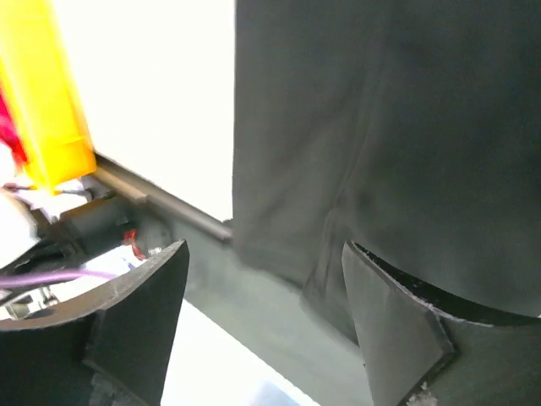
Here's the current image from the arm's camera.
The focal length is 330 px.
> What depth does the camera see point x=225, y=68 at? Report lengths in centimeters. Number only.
21.8
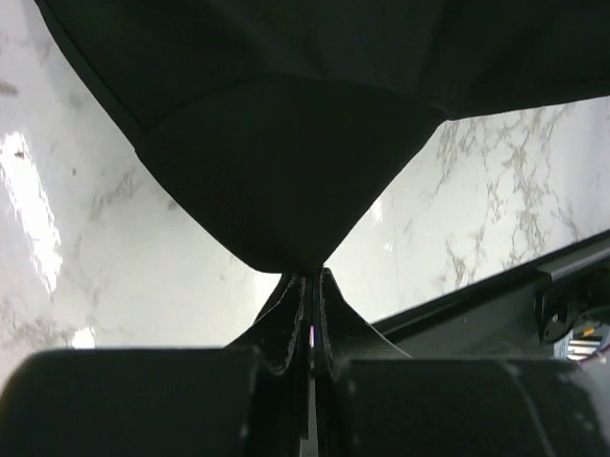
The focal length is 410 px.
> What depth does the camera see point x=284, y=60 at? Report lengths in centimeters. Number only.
24.2
